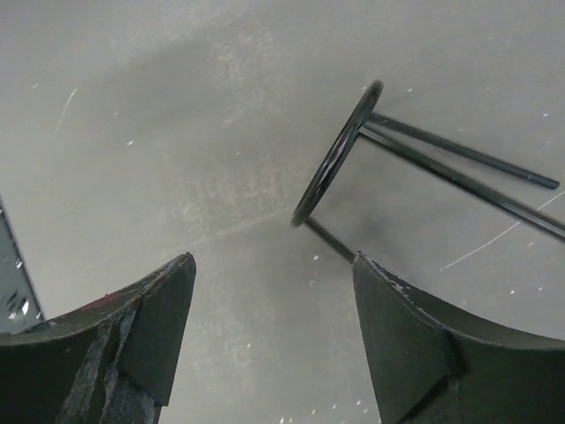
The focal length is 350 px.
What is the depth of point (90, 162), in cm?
22.8
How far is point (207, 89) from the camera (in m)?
0.219
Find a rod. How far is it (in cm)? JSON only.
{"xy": [387, 123], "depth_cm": 21.1}
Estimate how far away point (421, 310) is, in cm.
8.6
